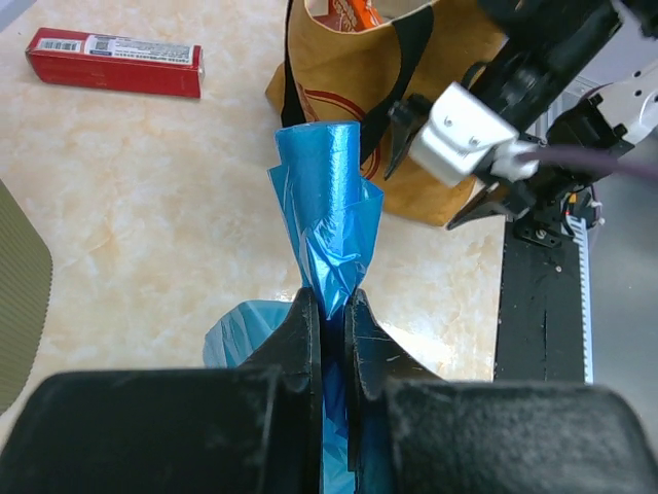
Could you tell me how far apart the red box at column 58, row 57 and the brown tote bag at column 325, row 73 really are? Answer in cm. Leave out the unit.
34.0

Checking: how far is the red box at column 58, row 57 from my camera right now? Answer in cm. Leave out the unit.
45.5

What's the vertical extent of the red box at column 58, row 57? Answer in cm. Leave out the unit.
5.2

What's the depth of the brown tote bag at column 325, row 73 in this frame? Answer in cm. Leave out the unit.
33.5

